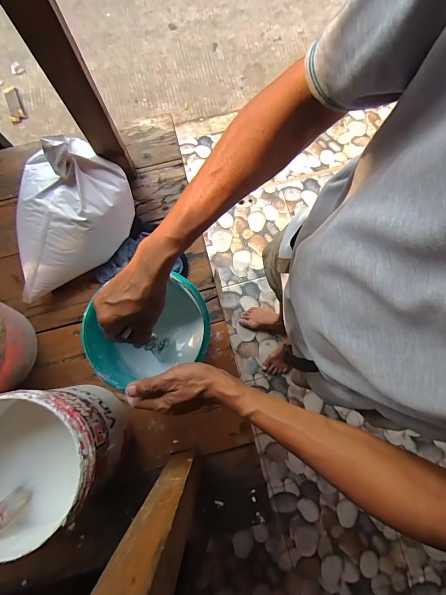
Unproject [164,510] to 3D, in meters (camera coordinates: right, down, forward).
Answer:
(-0.060, 0.217, 0.314)

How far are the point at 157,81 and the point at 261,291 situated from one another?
133.1 cm

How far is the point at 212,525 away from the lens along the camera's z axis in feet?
1.637

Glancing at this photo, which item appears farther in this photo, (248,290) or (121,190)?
(248,290)

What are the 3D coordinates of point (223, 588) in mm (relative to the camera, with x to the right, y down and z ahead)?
(1, 1102, 1168)

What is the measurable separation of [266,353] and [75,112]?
1.053 metres

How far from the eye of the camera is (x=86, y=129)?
1.569 ft

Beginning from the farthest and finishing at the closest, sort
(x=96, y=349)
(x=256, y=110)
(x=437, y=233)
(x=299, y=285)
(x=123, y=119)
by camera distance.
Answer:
(x=123, y=119) > (x=96, y=349) > (x=299, y=285) > (x=256, y=110) > (x=437, y=233)

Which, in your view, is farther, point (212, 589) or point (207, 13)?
point (207, 13)

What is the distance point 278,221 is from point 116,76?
4.136 ft

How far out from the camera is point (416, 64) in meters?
0.210

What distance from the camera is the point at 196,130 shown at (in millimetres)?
1611

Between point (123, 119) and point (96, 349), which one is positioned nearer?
point (96, 349)

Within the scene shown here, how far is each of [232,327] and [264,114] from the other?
3.511ft

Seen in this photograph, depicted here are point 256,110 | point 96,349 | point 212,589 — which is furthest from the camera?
point 212,589

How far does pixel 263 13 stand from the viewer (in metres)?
1.784

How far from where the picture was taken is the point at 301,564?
118.2 cm

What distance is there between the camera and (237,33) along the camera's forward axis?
1749 millimetres

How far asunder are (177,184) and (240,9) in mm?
1823

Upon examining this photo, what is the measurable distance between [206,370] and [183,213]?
0.182 m

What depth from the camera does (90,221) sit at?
1.697 feet

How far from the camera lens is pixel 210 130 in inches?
62.81

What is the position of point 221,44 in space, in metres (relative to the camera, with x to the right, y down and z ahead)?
(-0.011, -1.428, 1.744)
